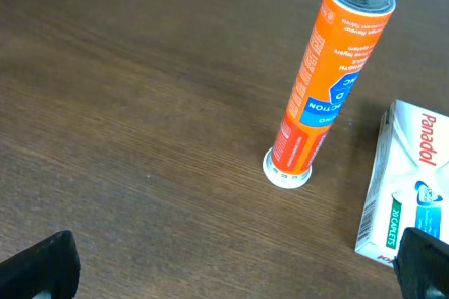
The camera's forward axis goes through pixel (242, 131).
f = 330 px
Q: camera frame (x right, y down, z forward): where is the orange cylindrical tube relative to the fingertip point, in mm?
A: (47, -84, 33)
